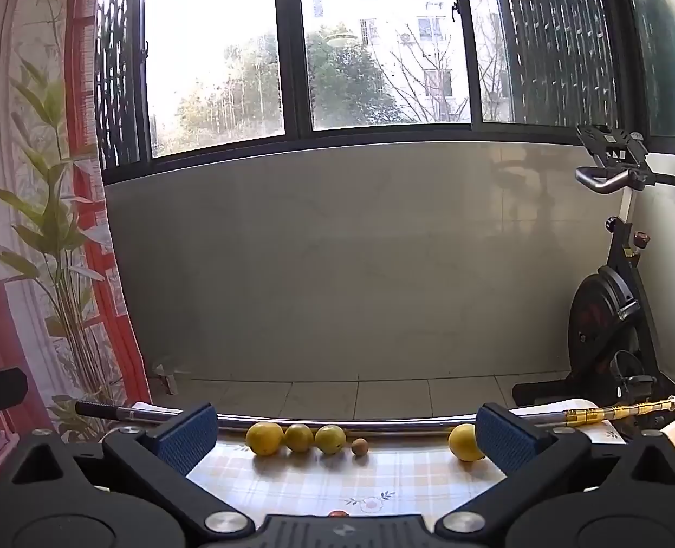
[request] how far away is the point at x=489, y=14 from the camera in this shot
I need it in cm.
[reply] Approximately 139.2cm.
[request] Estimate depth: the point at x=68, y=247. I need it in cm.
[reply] Approximately 90.2cm.
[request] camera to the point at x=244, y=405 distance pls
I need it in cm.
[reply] Approximately 160.7cm.
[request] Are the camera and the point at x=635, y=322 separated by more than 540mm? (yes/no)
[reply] Yes.
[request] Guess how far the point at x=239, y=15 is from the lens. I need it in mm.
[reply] Approximately 1501mm.
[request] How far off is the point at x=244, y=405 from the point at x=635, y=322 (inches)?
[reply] Approximately 58.9in.
